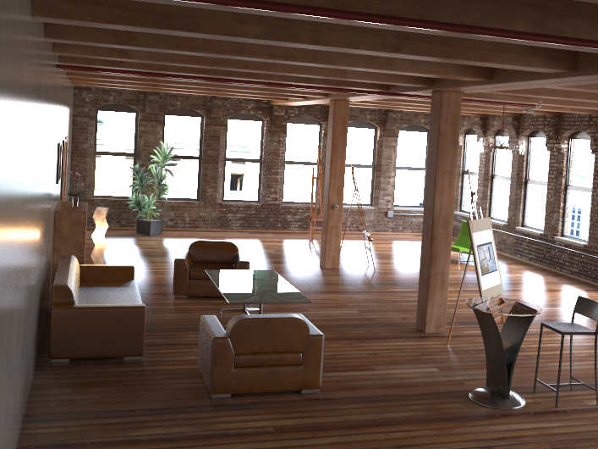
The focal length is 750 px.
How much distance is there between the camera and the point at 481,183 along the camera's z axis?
17751mm

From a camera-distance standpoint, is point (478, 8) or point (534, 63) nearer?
point (478, 8)

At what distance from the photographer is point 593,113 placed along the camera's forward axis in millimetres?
13242

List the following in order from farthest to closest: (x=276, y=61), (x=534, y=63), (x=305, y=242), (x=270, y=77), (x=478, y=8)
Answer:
(x=305, y=242)
(x=270, y=77)
(x=276, y=61)
(x=534, y=63)
(x=478, y=8)

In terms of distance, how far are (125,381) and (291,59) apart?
3437 millimetres

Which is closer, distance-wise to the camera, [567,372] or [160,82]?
[567,372]

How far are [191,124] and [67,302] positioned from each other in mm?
10442

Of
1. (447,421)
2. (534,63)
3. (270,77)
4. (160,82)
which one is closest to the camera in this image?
(534,63)

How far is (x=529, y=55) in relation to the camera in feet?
20.4

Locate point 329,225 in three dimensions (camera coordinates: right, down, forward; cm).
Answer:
(56, 2, 1369)

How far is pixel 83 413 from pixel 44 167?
2.47 m

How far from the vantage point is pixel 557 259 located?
48.4ft

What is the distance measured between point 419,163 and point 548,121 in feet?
16.7

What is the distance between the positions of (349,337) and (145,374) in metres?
2.70

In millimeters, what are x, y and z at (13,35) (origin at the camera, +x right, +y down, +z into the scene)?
(-1558, -1035, 4136)

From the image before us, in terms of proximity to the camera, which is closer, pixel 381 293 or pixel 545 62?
pixel 545 62

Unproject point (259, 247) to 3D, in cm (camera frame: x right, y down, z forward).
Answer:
(-82, 48, 1583)

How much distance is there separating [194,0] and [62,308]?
4980 mm

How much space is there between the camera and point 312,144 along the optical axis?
18.6 meters

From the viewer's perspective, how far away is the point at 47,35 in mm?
6586

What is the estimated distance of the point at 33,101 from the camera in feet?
18.9

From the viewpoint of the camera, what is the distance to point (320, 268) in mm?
13744

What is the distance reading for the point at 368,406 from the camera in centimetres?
693
